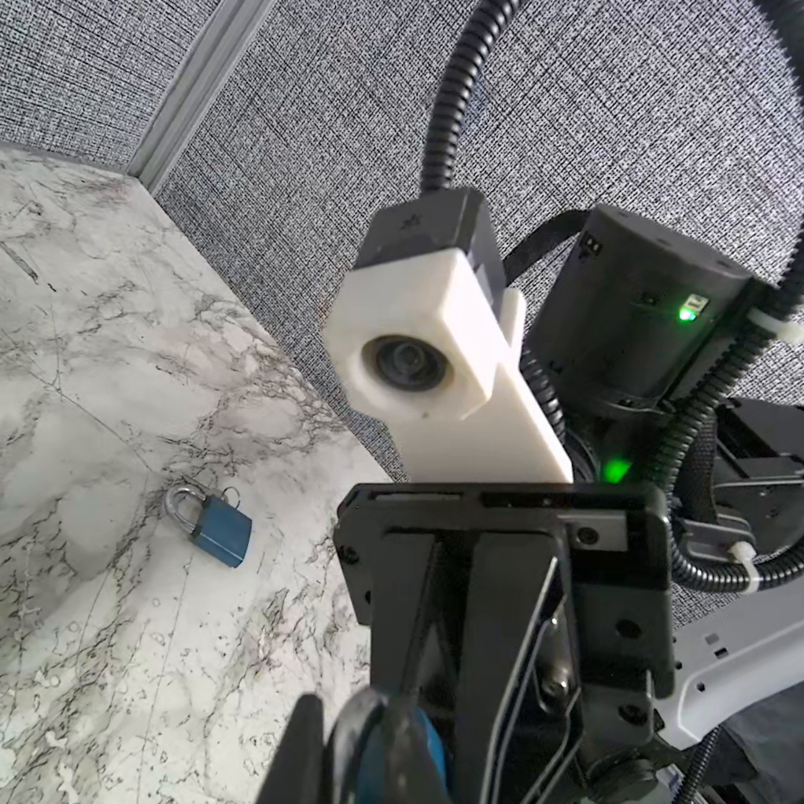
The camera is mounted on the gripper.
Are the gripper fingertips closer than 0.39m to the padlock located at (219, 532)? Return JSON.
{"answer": true}
